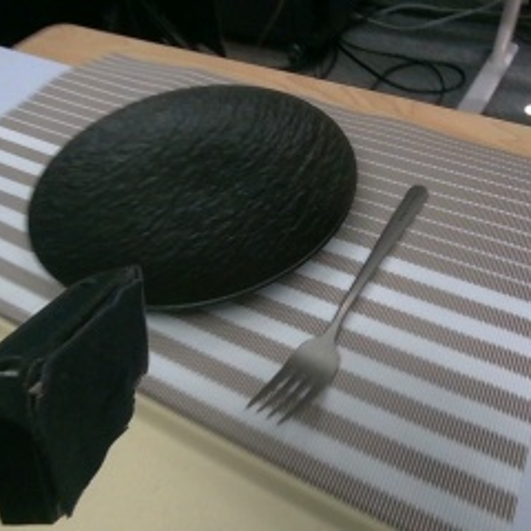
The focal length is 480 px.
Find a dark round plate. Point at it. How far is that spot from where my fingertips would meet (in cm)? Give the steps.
Where the fingertips would meet: pixel (340, 292), depth ≈ 11.2 cm
Dark round plate: pixel (198, 189), depth ≈ 32.1 cm
Ahead = object depth − fingertip depth = 32.1 − 11.2 = 20.9 cm
Right of the fingertips ≈ -7.8 cm
Down from the fingertips ≈ -5.7 cm
Distance = √(ahead² + right² + down²) = √(20.9² + (-7.8)² + (-5.7)²) = 23.0 cm
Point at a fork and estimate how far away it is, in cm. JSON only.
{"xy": [304, 377], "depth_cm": 24.0}
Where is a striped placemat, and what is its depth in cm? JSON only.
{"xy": [408, 441], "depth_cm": 21.8}
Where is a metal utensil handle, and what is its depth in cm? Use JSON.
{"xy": [414, 195], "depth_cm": 31.3}
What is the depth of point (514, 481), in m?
0.205
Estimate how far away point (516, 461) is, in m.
0.210
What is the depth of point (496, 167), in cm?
33.8
